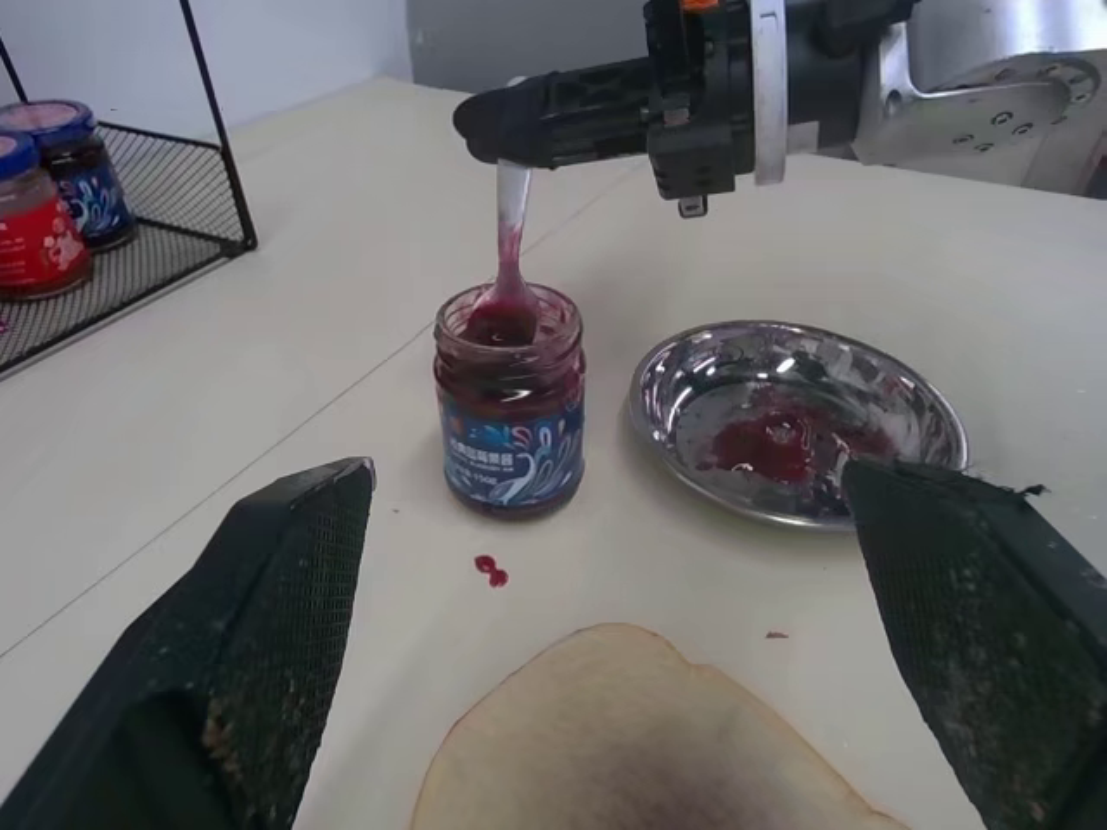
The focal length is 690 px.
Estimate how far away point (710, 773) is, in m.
0.183
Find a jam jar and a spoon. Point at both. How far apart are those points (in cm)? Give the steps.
Jam jar: pixel (509, 398), depth ≈ 23.2 cm
Spoon: pixel (505, 312), depth ≈ 24.5 cm
Gap in the image plane ≈ 3.1 cm
Depth gap = 24.5 - 23.2 = 1.3 cm
Straight-line distance = √(gap in the image plane² + depth gap²) = √(3.1² + 1.3²) = 3.4 cm
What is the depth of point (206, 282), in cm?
42.0
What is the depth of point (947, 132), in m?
0.216
